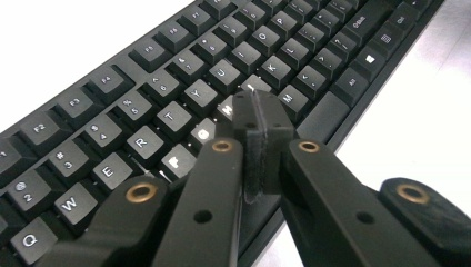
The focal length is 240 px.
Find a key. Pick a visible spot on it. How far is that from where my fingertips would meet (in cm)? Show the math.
Where the fingertips would meet: at (246, 122), depth ≈ 10.8 cm
Key: at (34, 189), depth ≈ 10.2 cm
Forward = object depth - fingertip depth = 10.2 - 10.8 = -0.6 cm
Right of the fingertips ≈ -9.1 cm
Down from the fingertips ≈ 2.9 cm
Distance = sqrt(forward^2 + right^2 + down^2) = sqrt((-0.6)^2 + (-9.1)^2 + 2.9^2) = 9.6 cm
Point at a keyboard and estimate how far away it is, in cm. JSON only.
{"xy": [118, 86], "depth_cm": 12.5}
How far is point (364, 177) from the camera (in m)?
0.139
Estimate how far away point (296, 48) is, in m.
0.145
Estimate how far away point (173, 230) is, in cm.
4.9
